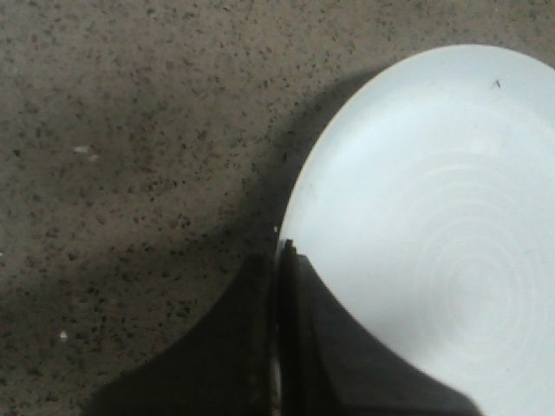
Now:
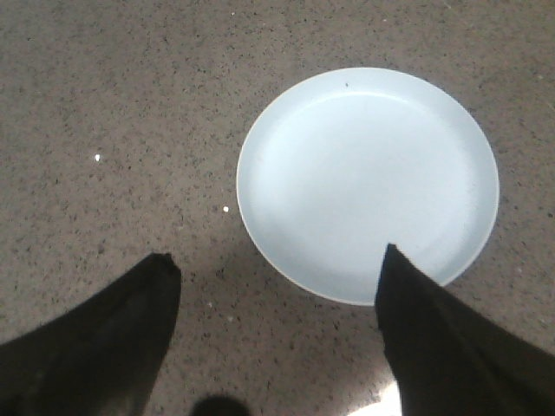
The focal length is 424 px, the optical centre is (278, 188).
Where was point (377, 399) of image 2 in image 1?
out of view
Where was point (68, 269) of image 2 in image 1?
out of view
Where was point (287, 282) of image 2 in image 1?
out of view
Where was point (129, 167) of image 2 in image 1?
out of view
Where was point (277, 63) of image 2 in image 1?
[347, 20]
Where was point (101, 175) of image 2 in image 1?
out of view
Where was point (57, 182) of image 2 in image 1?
out of view
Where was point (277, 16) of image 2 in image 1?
out of view
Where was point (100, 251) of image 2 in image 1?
out of view
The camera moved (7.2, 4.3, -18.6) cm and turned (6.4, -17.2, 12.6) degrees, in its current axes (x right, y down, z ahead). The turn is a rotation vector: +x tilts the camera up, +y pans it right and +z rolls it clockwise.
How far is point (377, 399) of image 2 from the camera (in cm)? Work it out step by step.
In image 1: out of view, so can't triangulate
Depth ≈ 27.4 cm
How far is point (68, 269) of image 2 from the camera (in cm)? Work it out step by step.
In image 1: out of view, so can't triangulate
Depth ≈ 31.8 cm
